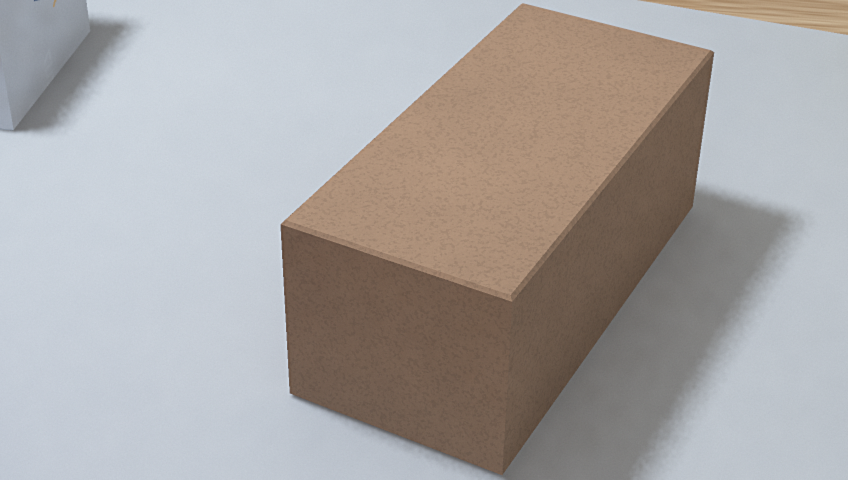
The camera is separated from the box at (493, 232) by 308 millimeters.
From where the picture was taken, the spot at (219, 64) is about 463 millimeters away.
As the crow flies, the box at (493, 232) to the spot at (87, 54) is 207 millimeters.
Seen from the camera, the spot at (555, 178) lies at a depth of 325 millimeters.
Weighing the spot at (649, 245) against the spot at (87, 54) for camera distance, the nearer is the spot at (649, 245).
